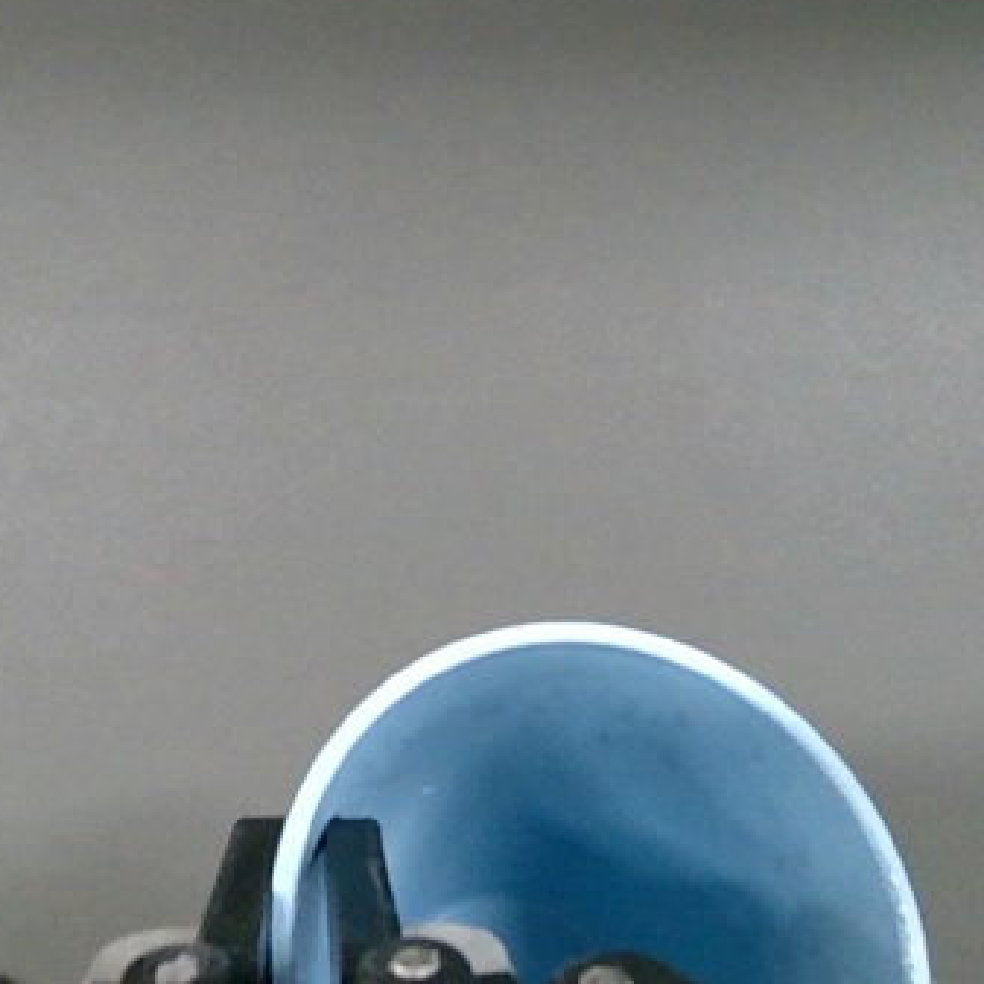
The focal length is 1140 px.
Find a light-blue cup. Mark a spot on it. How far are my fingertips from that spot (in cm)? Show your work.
Where the fingertips would meet: pixel (314, 933), depth ≈ 16.4 cm
Light-blue cup: pixel (582, 786), depth ≈ 18.2 cm
Forward = object depth - fingertip depth = 18.2 - 16.4 = 1.8 cm
Right of the fingertips ≈ 4.2 cm
Down from the fingertips ≈ -1.7 cm
Straight-line distance = √(forward² + right² + down²) = √(1.8² + 4.2² + (-1.7)²) = 4.9 cm
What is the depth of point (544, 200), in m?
0.38
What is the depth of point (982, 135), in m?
0.38
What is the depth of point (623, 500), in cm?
36.9
